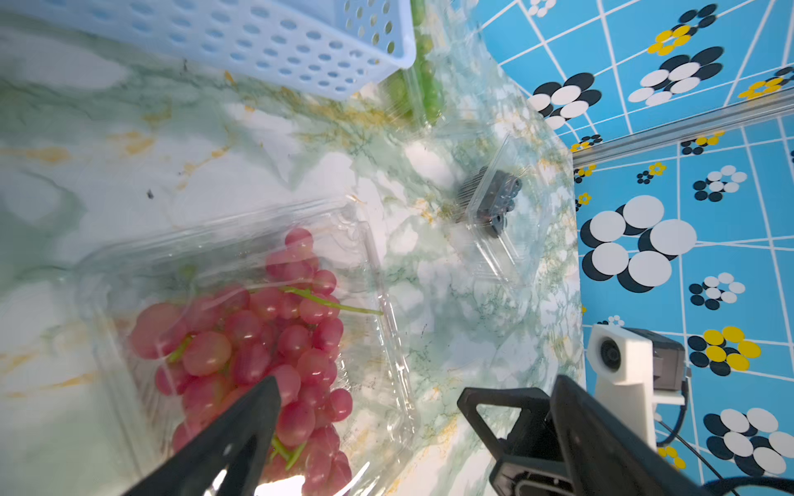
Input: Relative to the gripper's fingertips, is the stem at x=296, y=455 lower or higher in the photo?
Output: The stem at x=296, y=455 is lower in the photo.
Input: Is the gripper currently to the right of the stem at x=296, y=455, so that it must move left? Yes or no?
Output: Yes.
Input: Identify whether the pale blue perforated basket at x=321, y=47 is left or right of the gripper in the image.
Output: Looks like left.
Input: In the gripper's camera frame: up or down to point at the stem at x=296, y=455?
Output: Should be down.
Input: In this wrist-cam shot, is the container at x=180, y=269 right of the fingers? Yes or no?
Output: No.
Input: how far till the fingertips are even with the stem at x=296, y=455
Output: Something like 16 millimeters.
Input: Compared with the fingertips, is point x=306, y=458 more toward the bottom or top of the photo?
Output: Point x=306, y=458 is closer to the bottom edge than the fingertips.
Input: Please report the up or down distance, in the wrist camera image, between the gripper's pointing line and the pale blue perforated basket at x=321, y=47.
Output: Target offset 107 millimeters up.
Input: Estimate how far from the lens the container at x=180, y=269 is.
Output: Roughly 165 millimeters.
